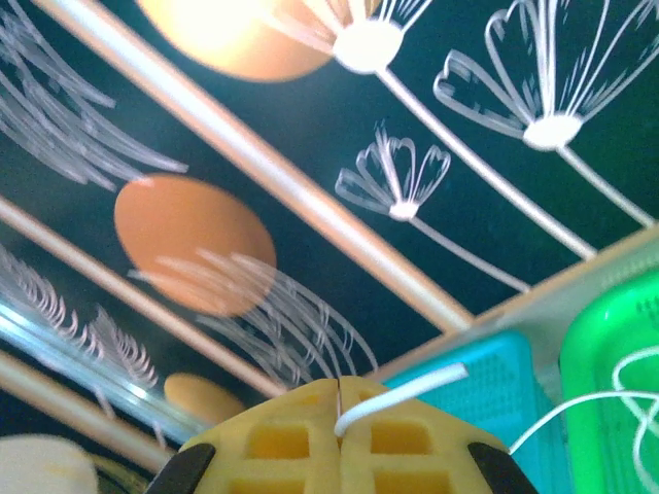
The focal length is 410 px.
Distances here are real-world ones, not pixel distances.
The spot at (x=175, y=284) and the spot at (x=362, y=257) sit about 0.289 meters from each other.
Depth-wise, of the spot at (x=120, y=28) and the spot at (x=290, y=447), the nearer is the spot at (x=290, y=447).
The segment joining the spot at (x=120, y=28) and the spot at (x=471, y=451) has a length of 0.453 meters.
